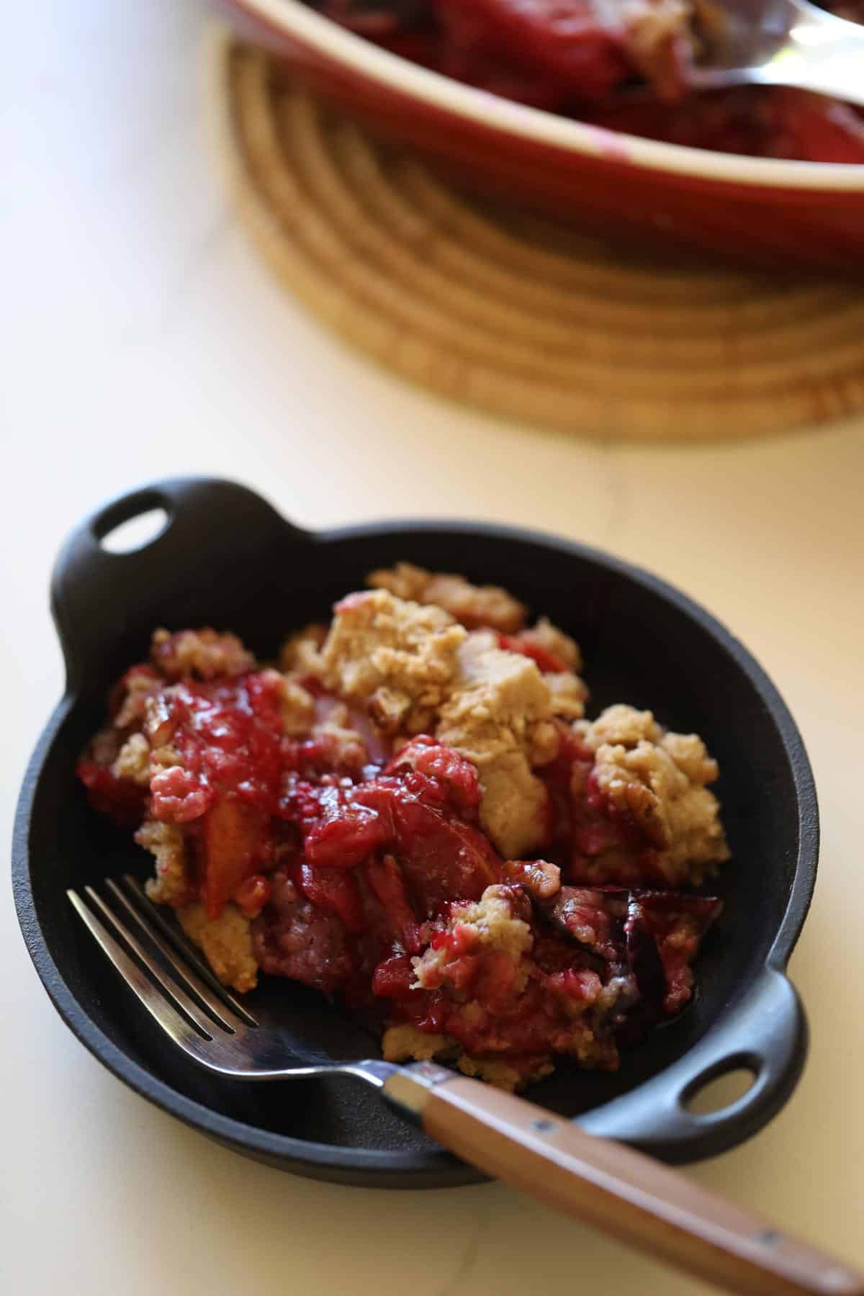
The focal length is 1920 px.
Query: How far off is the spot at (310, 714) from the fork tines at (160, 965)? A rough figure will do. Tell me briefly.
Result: 65 mm or so.
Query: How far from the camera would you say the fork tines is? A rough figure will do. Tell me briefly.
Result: About 386 mm.
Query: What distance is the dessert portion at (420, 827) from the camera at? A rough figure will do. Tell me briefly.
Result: Maybe 381 mm.
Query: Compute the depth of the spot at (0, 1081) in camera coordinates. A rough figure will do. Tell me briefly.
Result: About 396 mm.
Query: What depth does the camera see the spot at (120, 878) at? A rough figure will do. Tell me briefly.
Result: Maybe 404 mm.
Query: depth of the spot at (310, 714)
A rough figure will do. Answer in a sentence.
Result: I'd estimate 418 mm.
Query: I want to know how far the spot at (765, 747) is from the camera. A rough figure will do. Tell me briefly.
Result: About 398 mm from the camera.
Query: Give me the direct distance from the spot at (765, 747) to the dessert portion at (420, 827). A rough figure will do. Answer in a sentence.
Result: I get 75 mm.
